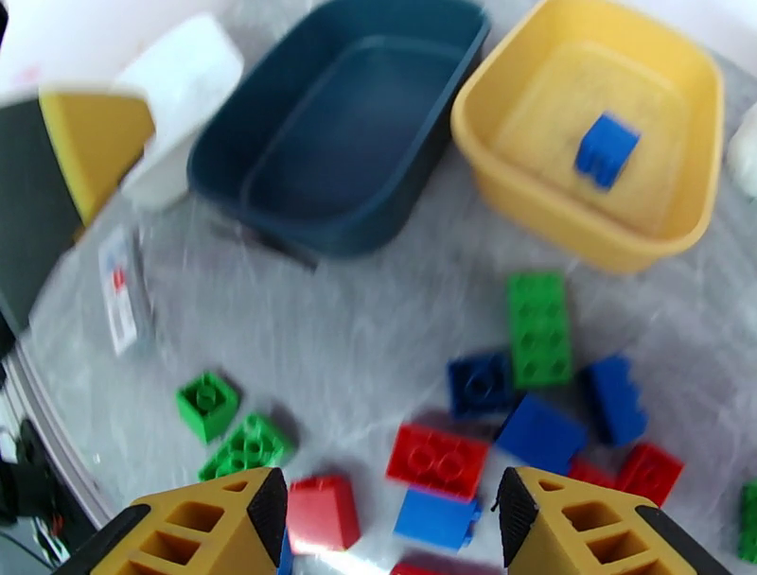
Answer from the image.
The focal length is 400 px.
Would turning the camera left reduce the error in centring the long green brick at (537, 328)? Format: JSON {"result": "no"}
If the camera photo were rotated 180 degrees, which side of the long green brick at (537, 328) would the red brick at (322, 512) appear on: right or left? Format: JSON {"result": "right"}
